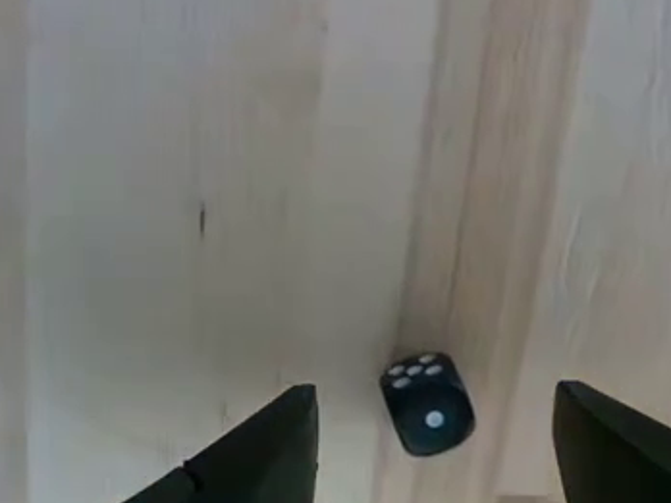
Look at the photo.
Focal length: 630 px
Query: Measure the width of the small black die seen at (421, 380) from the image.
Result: Around 1.3 cm
